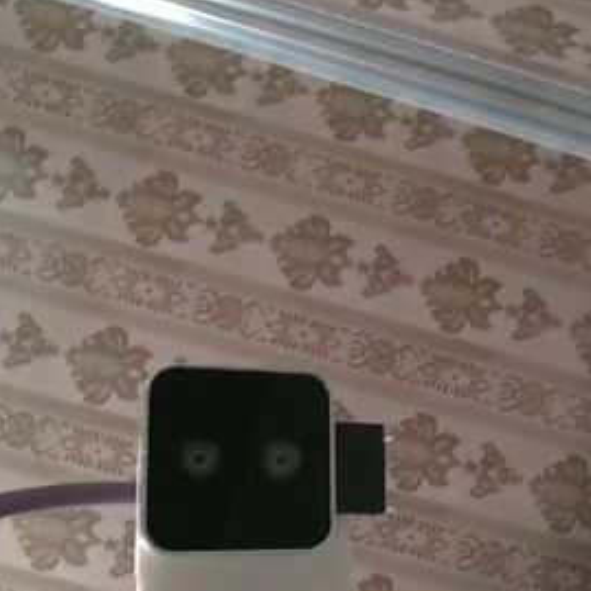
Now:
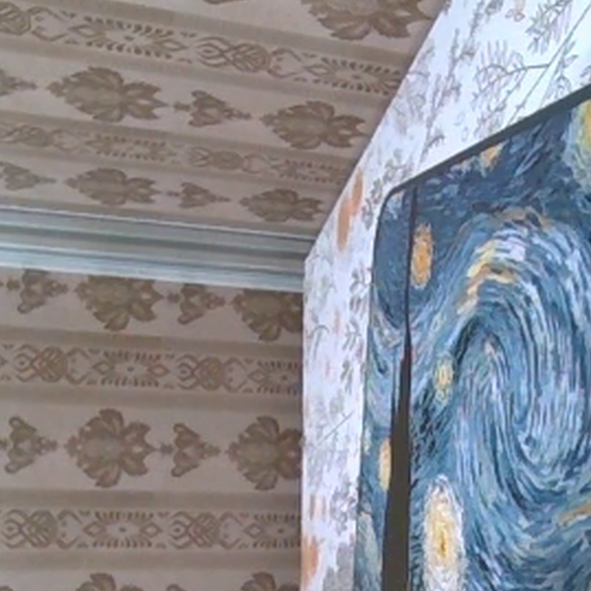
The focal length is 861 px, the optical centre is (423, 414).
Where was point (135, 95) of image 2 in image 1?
out of view
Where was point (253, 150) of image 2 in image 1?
out of view
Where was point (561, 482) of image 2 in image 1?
out of view
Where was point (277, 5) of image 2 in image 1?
out of view
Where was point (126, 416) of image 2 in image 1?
[482, 269]
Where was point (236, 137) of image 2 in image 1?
out of view
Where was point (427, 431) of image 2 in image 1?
out of view
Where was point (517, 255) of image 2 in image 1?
out of view
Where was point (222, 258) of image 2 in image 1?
out of view
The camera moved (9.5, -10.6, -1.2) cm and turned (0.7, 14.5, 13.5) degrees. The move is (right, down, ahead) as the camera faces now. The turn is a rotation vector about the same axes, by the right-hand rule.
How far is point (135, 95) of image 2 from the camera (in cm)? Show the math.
Same point in image 1: out of view, so can't triangulate
Estimated depth: about 55.9 cm
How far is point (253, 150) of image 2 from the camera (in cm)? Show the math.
Same point in image 1: out of view, so can't triangulate
Estimated depth: about 63.6 cm
